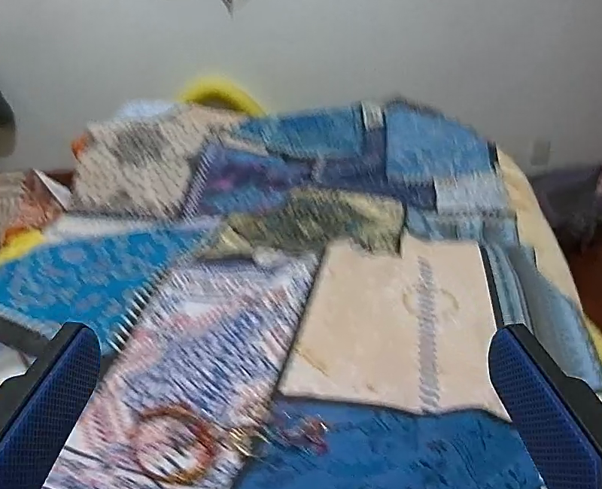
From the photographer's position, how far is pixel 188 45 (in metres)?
1.446

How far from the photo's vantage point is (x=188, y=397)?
0.292m

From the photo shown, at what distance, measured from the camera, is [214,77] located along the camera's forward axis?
1510 millimetres

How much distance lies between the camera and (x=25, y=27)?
1.378m

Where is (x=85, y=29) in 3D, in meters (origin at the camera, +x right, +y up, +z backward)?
(-0.770, 0.751, -1.400)

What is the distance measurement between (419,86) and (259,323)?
1381 millimetres

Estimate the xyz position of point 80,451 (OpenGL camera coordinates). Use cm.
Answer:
(-13.4, -13.2, -24.5)

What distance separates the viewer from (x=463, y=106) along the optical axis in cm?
154.6

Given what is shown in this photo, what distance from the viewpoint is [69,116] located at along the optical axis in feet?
5.176

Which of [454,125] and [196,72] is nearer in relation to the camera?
[454,125]

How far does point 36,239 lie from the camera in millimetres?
667

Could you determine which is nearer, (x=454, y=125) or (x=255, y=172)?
(x=255, y=172)

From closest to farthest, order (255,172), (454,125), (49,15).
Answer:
(255,172) → (454,125) → (49,15)

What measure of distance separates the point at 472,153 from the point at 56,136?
1545mm

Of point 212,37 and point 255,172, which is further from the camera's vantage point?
point 212,37

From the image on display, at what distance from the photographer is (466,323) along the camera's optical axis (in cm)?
37.6

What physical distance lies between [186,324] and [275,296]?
9.5 cm

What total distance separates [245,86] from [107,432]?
56.33 inches

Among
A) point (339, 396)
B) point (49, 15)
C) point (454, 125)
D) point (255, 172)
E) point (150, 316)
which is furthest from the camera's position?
point (49, 15)

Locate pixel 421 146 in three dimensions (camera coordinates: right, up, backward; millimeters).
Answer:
(217, 173, -802)

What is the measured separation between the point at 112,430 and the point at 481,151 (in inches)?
29.09

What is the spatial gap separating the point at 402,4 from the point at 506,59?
42.9 cm

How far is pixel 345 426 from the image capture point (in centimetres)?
26.7
